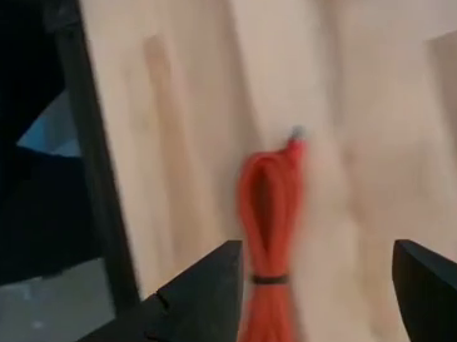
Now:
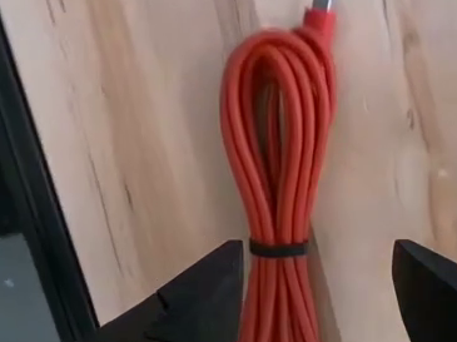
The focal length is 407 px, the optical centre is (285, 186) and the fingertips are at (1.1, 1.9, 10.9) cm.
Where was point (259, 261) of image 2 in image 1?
[256, 288]
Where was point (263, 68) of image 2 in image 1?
[262, 173]
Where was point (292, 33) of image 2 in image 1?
[279, 153]
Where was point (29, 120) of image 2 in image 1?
[115, 196]
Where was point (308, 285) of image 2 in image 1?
[287, 310]
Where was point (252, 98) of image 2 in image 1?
[254, 189]
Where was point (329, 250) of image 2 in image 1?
[301, 292]
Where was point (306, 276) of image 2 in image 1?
[285, 304]
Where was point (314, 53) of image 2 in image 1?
[291, 165]
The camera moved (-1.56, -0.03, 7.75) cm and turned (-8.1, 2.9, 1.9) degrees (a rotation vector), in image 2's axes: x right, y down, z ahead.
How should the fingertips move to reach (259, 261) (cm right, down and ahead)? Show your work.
In image 1: (256, 288)
Lens distortion: small
Corrected for the turn = (256, 288) rotated by (8.1, -2.9, -1.9) degrees = (239, 230)
Disparity in y = 230 - 261 = -31 px
Pixels from centre = 230 - 186 = 44 px
Depth = (focal length * move down - pixels from centre * move ahead) / disparity = (407 * (-0.03) - 44 * 7.75) / (-31) = (-12.21 - 341) / (-31) = -353.21 / (-31) = 11.4 cm
Right of the camera = (x - centre x) * depth / focal length = (259 - 285) * 11.4 / 407 = -0.7 cm
Down from the camera = (y - centre y) * depth / focal length = (261 - 186) * 11.4 / 407 = 2.1 cm
Offset = (right, down, depth) - fingertips = (-0.7, 2.1, 11.4) - (1.1, 1.9, 10.9) = (-1.8, 0.2, 0.5) cm
Between the fingers? yes
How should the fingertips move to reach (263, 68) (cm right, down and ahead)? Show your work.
In image 1: (262, 173)
Lens distortion: small
Corrected for the turn = (262, 173) rotated by (8.1, -2.9, -1.9) degrees = (239, 116)
Disparity in y = 116 - 68 = 48 px
Pixels from centre = 116 - 186 = -70 px
Depth = (focal length * move down - pixels from centre * move ahead) / disparity = (407 * (-0.03) - (-70) * 7.75) / 48 = (-12.21 - (-542.5)) / 48 = 530.29 / 48 = 11.0 cm
Right of the camera = (x - centre x) * depth / focal length = (263 - 285) * 11.0 / 407 = -0.6 cm
Down from the camera = (y - centre y) * depth / focal length = (68 - 186) * 11.0 / 407 = -3.2 cm
Offset = (right, down, depth) - fingertips = (-0.6, -3.2, 11.0) - (1.1, 1.9, 10.9) = (-1.7, -5.1, 0.1) cm
Between the fingers? no
